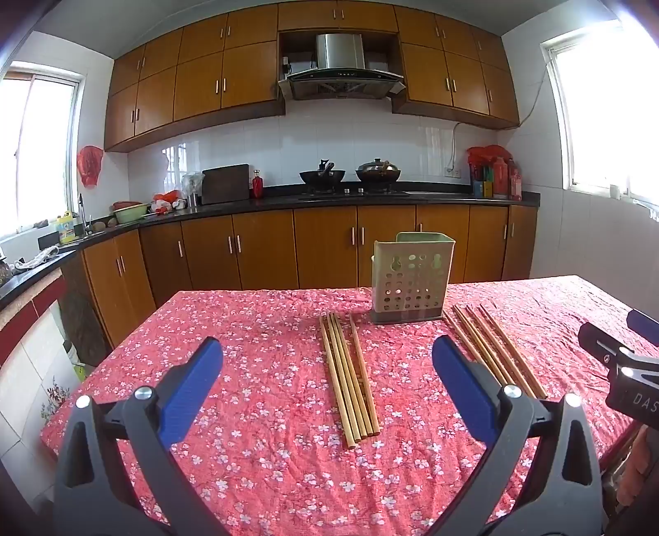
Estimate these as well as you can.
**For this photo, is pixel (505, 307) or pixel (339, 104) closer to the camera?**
Pixel (505, 307).

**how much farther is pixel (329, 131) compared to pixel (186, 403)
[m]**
1.77 meters.

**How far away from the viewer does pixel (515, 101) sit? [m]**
1.41 meters.

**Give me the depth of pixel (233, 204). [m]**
1.63 meters.

